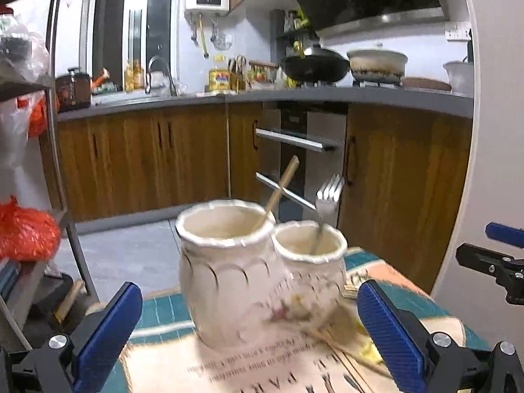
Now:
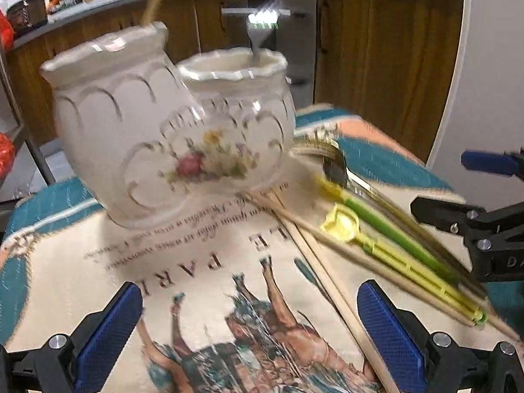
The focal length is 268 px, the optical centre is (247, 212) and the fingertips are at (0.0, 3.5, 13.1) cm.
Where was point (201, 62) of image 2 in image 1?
[281, 231]
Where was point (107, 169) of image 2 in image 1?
[229, 317]
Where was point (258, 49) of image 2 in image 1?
[323, 224]
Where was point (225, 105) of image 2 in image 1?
[308, 277]
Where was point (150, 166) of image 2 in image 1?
[257, 317]
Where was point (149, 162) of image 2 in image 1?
[258, 314]
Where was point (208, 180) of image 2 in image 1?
[285, 322]
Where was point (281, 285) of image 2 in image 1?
[337, 391]
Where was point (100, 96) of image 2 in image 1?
[237, 272]
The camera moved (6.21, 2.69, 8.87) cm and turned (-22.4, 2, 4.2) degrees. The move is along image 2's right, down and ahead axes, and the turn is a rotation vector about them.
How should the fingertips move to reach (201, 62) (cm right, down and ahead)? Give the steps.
Same point in image 1: (281, 231)
Lens distortion: too large to triangulate
Estimated depth ~ 18.6 cm
Right of the camera ~ -3.6 cm
Down from the camera ~ -11.8 cm
From the fingertips = (right, down, depth) - fingertips = (-3.6, -11.8, 18.6) - (0.0, 3.5, 13.1) = (-3.6, -15.3, 5.5) cm
If I closed now, would that point be between the fingertips? no
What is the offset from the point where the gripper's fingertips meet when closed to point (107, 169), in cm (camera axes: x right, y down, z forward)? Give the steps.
Same point in image 1: (229, 317)
Lens distortion: too large to triangulate
Estimated depth ~ 14.0 cm
Right of the camera ~ -8.2 cm
Down from the camera ~ -2.5 cm
From the fingertips = (right, down, depth) - fingertips = (-8.2, -2.5, 14.0) - (0.0, 3.5, 13.1) = (-8.2, -6.0, 0.9) cm
If I closed now, would that point be between the fingertips? no
